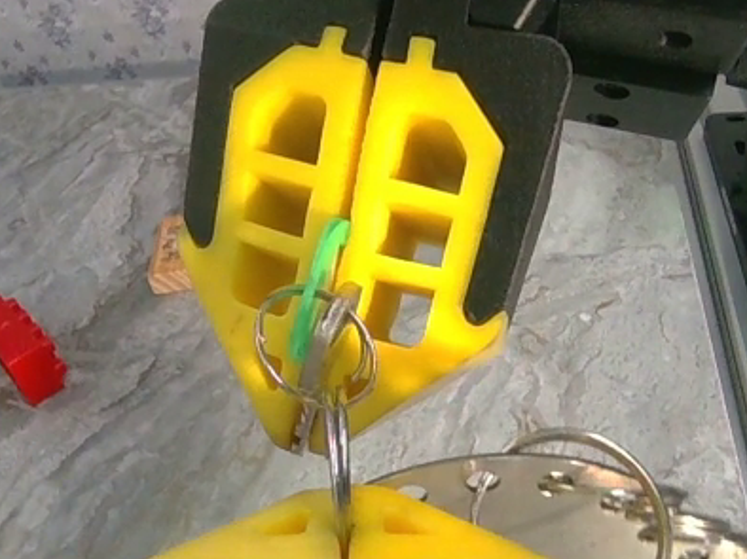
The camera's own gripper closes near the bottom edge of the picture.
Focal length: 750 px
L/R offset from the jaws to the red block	0.156m to the left.
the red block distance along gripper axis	0.242m.
